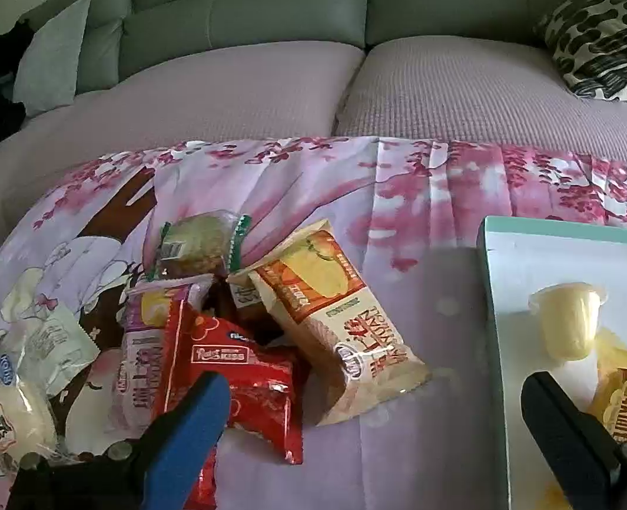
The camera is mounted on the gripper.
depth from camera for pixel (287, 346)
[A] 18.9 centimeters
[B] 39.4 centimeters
A
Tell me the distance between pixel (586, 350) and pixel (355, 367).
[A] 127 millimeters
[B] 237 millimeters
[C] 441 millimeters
A
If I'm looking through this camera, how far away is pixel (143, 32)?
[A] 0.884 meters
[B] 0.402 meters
A
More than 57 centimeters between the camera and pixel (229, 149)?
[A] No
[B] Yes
A
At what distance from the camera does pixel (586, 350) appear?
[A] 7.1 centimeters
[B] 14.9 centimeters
B
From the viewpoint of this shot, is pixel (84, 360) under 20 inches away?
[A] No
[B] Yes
B
